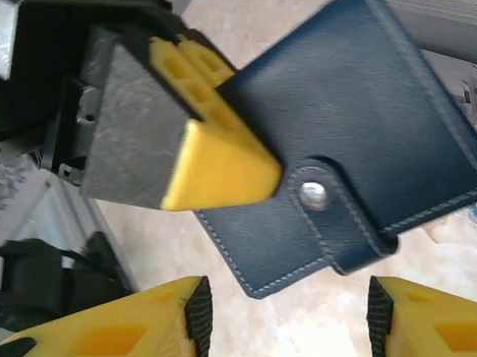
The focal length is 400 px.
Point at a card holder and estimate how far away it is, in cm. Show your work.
Location: (379, 152)
Edges: (258, 58), (389, 254)
Span in pixels = √((389 − 258)² + (254 − 58)²) = 236 px
Physical span ≈ 7.8 cm
Distance from the camera = focal length × physical span / span in pixels = 400 × 7.8 / 236 = 13.2 cm
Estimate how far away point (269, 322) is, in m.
0.375
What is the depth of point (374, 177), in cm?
12.9
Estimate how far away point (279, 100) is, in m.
0.137
